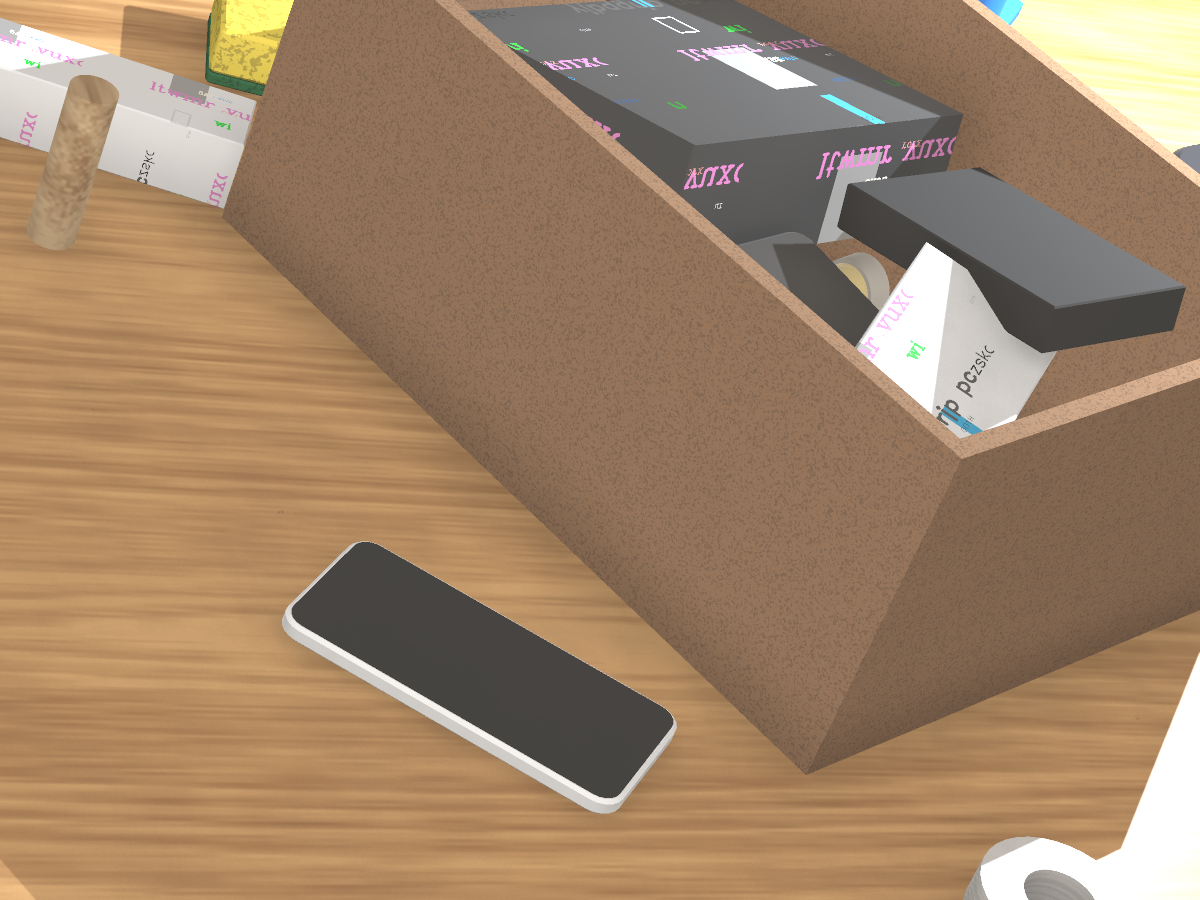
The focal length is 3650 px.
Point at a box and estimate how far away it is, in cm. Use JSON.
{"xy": [1016, 257], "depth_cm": 159.9}
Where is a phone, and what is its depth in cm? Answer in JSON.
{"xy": [481, 676], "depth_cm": 147.2}
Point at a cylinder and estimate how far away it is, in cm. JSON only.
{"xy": [72, 162], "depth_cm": 159.6}
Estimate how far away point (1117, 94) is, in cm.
210.1
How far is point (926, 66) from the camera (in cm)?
175.5
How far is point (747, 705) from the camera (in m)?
1.520
